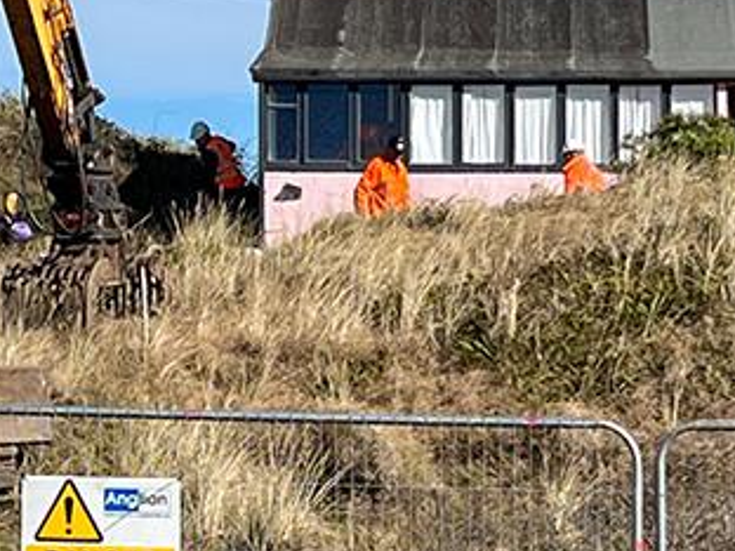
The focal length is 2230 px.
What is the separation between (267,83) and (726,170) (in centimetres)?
1481

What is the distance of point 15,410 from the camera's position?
25.3 feet

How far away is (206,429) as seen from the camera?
15664 millimetres

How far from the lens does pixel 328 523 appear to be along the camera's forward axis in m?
11.9

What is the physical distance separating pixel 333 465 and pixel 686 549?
670cm

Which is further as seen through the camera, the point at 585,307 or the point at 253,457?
the point at 585,307

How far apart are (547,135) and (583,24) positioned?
2.82 m

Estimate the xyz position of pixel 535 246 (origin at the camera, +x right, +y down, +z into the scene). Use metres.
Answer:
(1.60, -0.28, 21.27)

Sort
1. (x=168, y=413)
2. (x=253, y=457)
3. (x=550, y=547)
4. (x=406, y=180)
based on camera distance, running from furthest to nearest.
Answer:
(x=406, y=180) > (x=253, y=457) > (x=550, y=547) > (x=168, y=413)

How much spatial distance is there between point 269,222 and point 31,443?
20.1 m

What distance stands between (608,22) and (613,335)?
19.5 meters

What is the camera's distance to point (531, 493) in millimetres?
11366

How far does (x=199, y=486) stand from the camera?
13.9 metres

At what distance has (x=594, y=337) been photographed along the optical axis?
19.7 meters

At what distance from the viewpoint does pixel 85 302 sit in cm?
2015

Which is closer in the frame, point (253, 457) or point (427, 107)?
point (253, 457)

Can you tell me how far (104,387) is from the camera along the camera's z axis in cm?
1875

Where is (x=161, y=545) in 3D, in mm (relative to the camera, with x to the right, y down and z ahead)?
(-724, 948, 7787)

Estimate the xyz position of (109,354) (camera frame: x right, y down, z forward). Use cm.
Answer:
(-225, 69, 1932)

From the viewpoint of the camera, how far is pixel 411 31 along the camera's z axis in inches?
1498

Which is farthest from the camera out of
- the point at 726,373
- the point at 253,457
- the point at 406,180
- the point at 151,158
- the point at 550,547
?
the point at 151,158

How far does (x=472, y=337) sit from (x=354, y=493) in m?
9.75

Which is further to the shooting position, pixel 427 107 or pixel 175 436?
pixel 427 107
